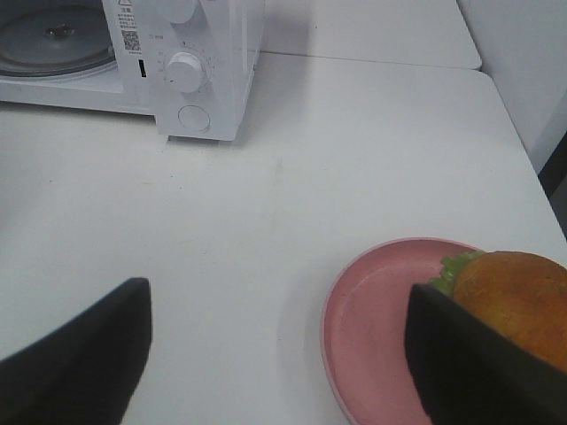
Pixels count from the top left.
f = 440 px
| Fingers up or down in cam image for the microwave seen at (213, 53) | up |
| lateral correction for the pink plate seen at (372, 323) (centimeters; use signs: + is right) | 7.9 |
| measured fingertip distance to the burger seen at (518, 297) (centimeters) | 23.0 |
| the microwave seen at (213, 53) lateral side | left |
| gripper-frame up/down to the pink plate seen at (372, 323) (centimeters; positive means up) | -16.3 |
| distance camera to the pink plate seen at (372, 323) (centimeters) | 37.7 |
